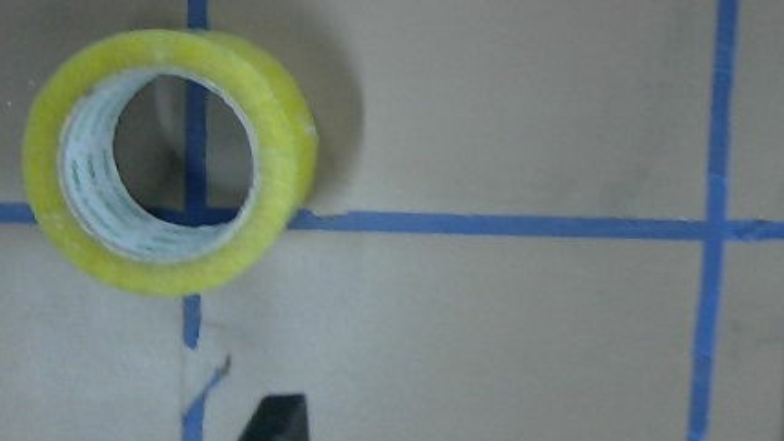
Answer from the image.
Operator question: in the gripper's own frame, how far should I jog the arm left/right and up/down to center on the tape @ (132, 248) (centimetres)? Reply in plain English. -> Go 16.4 centimeters left and 2.1 centimeters down.
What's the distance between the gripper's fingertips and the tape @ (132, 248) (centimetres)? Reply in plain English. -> approx 24.9 centimeters
